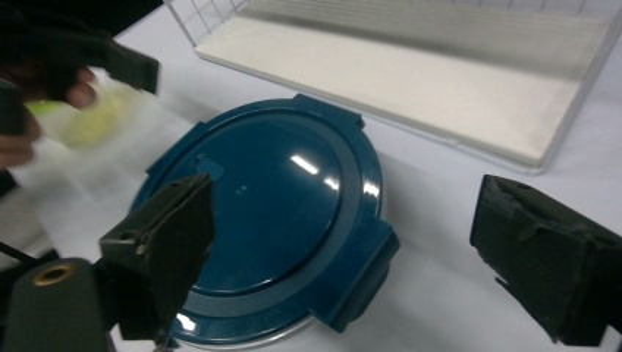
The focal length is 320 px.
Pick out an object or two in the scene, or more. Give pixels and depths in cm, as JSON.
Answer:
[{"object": "container", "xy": [267, 213], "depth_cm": 16.2}]

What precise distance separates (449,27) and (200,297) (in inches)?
11.91

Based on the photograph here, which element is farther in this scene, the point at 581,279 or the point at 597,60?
the point at 597,60

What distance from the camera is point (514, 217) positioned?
7.7cm

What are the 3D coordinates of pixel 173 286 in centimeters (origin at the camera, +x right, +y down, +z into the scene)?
(-3.1, 2.5, 7.1)

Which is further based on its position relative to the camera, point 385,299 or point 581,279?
point 385,299

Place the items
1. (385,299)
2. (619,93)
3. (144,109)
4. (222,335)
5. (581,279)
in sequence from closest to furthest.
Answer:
(581,279) < (222,335) < (385,299) < (619,93) < (144,109)

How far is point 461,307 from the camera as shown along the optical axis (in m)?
0.173

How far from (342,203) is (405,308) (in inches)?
3.06

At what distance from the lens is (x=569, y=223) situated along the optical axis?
0.216 ft

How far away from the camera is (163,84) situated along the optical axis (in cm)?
40.1

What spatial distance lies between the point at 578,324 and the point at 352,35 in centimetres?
31.5

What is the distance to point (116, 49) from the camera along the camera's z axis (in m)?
0.214

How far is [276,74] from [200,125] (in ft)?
0.448

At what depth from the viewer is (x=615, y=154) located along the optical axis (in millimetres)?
199

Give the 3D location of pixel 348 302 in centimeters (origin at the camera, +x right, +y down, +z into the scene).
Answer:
(1.6, 5.2, 13.0)

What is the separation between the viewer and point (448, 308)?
6.87 inches

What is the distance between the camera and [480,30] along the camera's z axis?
0.280 metres
